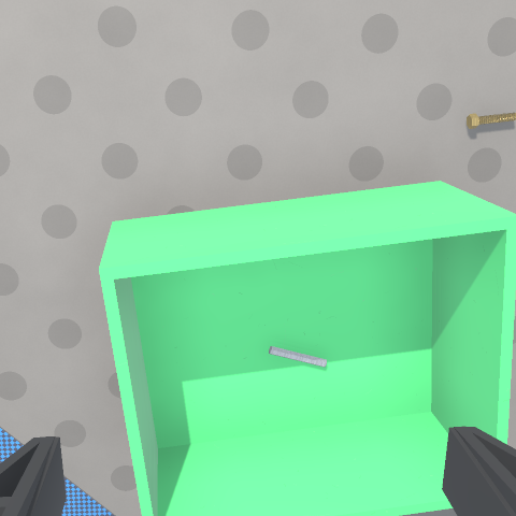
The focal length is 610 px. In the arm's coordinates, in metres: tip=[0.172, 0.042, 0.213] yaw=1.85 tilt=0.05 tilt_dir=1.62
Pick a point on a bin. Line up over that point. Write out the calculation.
Bin: at (346, 310)
Spot straight below the gripper: (206, 259)
Offset right in the image ≈ 0.078 m
Offset up in the image ≈ -0.054 m
Image right, in the arm's axes = (cos(yaw), sin(yaw)) = (cos(1.85), sin(1.85)) = (-0.276, 0.961)
Image up, in the arm's axes = (-sin(yaw), cos(yaw)) = (-0.961, -0.276)
Move = offset right × image right + offset up × image up = 0.078 × (-0.276, 0.961) + (-0.054) × (-0.961, -0.276) = (0.030, 0.090) m
Target = tip + move = (0.172, 0.042) + (0.030, 0.090) = (0.202, 0.132) m
Length of the move = √(0.030² + 0.090²) = 0.095 m
Lined up before moving (within 0.02 m)? 0.095 ≥ 0.02, so no
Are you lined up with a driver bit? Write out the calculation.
Driver bit: at (297, 356)
Spot straight below the gripper: (206, 259)
Offset right in the image ≈ 0.052 m
Offset up in the image ≈ -0.077 m
Image right, in the arm's axes = (cos(yaw), sin(yaw)) = (cos(1.85), sin(1.85)) = (-0.276, 0.961)
Image up, in the arm's axes = (-sin(yaw), cos(yaw)) = (-0.961, -0.276)
Move = offset right × image right + offset up × image up = 0.052 × (-0.276, 0.961) + (-0.077) × (-0.961, -0.276) = (0.060, 0.071) m
Target = tip + move = (0.172, 0.042) + (0.060, 0.071) = (0.232, 0.113) m
Length of the move = √(0.060² + 0.071²) = 0.093 m
Lined up (within 0.02 m)? 0.093 ≥ 0.02, so no
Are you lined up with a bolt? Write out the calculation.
Bolt: at (477, 120)
Spot straight below the gripper: (206, 259)
Offset right in the image ≈ 0.135 m
Offset up in the image ≈ 0.042 m
Image right, in the arm's axes = (cos(yaw), sin(yaw)) = (cos(1.85), sin(1.85)) = (-0.276, 0.961)
Image up, in the arm's axes = (-sin(yaw), cos(yaw)) = (-0.961, -0.276)
Move = offset right × image right + offset up × image up = 0.135 × (-0.276, 0.961) + 0.042 × (-0.961, -0.276) = (-0.078, 0.118) m
Target = tip + move = (0.172, 0.042) + (-0.078, 0.118) = (0.094, 0.160) m
Length of the move = √((-0.078)² + 0.118²) = 0.141 m
Lined up (within 0.02 m)? 0.141 ≥ 0.02, so no
